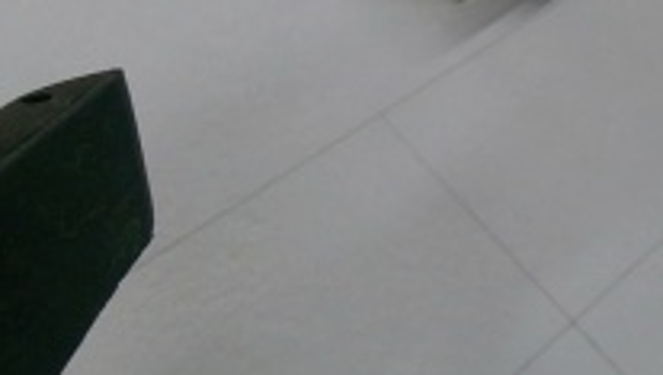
I want to know how far point (555, 354) is from the camera. Use cm. Number only.
Answer:
19.4
How far would I have to move to get from point (180, 181) to point (33, 187) in a straight line in cm? Number only.
Answer:
15.5
Which is the far one, point (180, 181) or point (385, 373)?
Answer:
point (180, 181)
Measure how far point (555, 354) and point (565, 62) are from each other. Use cm. Number only.
Answer:
10.8
Give an estimate of the distance between point (68, 59) and point (385, 373). Use cm. Number only.
Answer:
15.4
